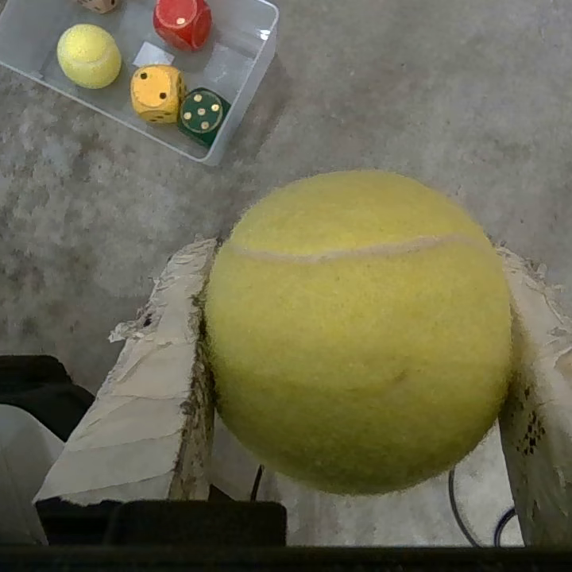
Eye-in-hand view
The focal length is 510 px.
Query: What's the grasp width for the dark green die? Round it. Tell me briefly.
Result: Maybe 5 centimeters.
